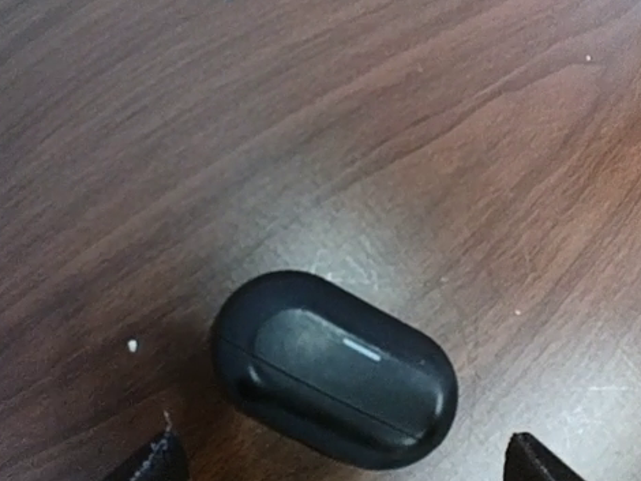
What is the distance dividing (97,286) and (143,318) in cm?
1.7

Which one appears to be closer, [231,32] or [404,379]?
[404,379]

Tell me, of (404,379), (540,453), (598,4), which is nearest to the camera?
(540,453)

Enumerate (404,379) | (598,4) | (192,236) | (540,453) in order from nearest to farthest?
(540,453) → (404,379) → (192,236) → (598,4)

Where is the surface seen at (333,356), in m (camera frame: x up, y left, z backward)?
(-0.027, -0.003, -0.105)

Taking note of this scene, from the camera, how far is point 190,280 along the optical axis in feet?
0.42

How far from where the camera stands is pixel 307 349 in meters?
0.10

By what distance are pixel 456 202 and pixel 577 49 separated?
10.3cm

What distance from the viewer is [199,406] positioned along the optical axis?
0.12 meters

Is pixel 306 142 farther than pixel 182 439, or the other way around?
pixel 306 142

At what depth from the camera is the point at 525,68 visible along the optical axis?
0.528 ft

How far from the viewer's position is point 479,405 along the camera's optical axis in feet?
0.43

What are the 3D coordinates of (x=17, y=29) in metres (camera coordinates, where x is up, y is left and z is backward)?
(0.078, 0.115, -0.135)

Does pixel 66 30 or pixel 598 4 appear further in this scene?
pixel 598 4

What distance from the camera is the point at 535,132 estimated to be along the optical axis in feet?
0.51

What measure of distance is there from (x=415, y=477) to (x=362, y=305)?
0.192 ft

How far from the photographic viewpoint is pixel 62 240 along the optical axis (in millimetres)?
123

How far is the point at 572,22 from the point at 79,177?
0.21 meters

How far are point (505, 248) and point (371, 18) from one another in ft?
0.31

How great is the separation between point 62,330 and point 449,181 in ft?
0.42

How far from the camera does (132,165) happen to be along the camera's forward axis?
0.13 meters

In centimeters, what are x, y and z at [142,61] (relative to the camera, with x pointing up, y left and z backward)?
(5.9, 6.0, -13.9)

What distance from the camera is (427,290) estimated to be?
5.35 inches
